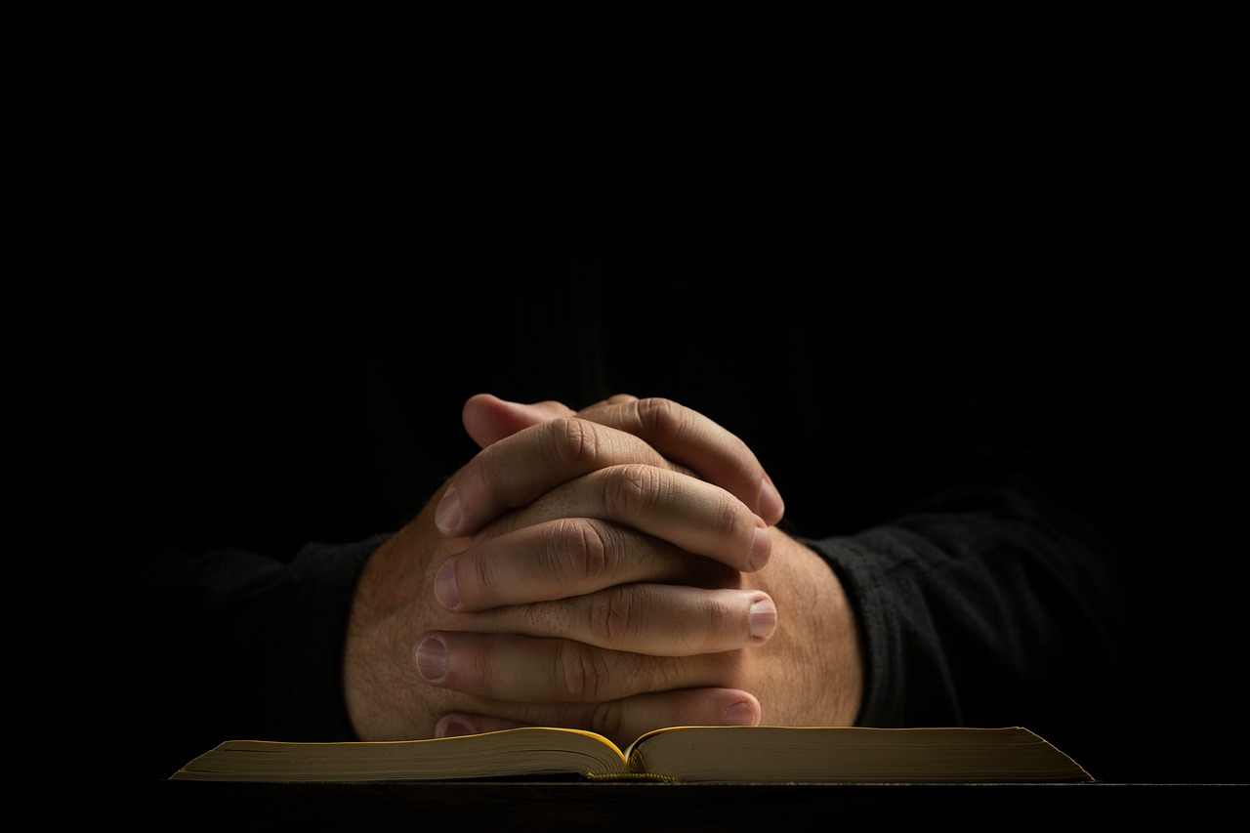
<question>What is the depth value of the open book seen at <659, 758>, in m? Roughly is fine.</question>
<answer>0.35 metres, roughly.</answer>
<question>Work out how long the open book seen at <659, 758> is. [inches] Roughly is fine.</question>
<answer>It comes to about 11 inches.</answer>
